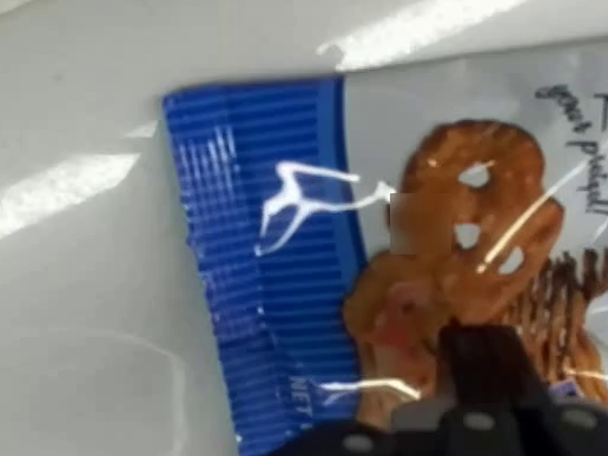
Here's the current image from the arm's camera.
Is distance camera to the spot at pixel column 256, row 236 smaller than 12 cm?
No.

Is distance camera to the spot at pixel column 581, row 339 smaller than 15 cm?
No.

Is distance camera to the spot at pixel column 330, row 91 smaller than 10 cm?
No.

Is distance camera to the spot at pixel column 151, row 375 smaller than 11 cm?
No.

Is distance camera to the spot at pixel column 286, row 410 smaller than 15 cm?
No.

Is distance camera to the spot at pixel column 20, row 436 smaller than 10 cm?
No.

